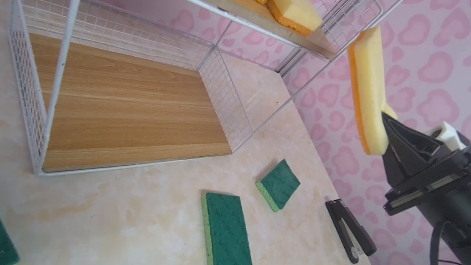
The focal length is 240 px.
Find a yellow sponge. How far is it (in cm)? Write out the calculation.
Position in the image: (365, 51)
Opposite edges: (360, 34), (383, 153)
Span in pixels = sqrt((383 - 360)^2 + (153 - 34)^2) = 121 px
Actual span ≈ 12.0 cm
Depth = focal length * actual span / span in pixels = 240 * 12.0 / 121 = 23.8 cm
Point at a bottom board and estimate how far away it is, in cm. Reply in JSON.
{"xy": [134, 113], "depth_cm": 37.2}
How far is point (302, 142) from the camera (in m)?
0.72
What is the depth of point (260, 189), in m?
0.50
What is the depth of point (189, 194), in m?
0.39
